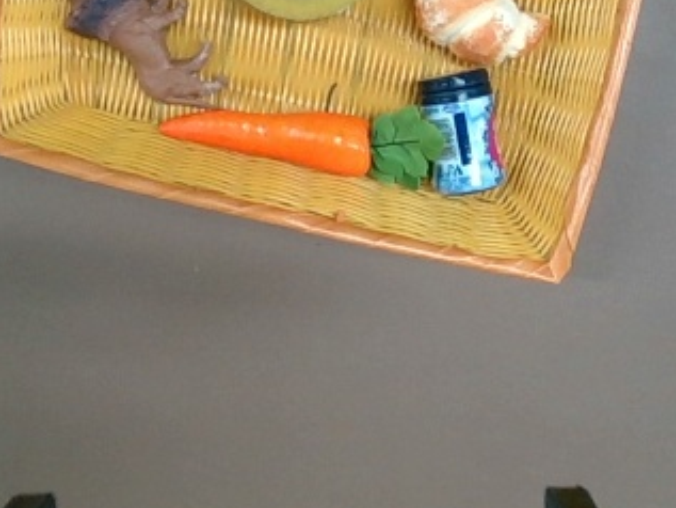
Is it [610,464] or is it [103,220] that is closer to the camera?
[103,220]

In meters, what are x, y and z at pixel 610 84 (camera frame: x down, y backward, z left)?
(-0.107, -0.510, -0.172)

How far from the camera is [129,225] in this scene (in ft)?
1.917

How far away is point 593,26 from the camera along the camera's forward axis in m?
0.523

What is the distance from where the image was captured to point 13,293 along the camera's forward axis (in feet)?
1.948

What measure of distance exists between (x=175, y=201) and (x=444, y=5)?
212 millimetres

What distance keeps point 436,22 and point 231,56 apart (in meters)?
0.141

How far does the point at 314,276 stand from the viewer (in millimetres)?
594

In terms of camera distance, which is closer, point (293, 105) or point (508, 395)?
point (293, 105)

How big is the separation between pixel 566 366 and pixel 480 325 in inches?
2.84

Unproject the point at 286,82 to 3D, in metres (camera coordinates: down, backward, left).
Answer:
(-0.119, -0.564, 0.035)

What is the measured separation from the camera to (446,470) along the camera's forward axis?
0.629m

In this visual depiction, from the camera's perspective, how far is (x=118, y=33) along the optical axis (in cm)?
52.8

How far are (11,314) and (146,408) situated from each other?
4.61 inches

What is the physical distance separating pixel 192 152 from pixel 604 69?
0.894 ft

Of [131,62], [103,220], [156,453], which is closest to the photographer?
[131,62]

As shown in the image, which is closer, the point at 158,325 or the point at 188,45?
the point at 188,45

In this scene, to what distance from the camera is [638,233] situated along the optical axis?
59.0 centimetres

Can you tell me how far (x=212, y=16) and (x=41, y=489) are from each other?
36.7 centimetres

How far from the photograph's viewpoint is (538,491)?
63.4 cm

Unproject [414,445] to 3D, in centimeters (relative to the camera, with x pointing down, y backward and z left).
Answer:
(14.1, -62.3, -5.7)

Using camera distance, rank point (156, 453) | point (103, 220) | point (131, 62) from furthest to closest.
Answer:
point (156, 453) → point (103, 220) → point (131, 62)

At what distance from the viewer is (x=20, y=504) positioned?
0.145m
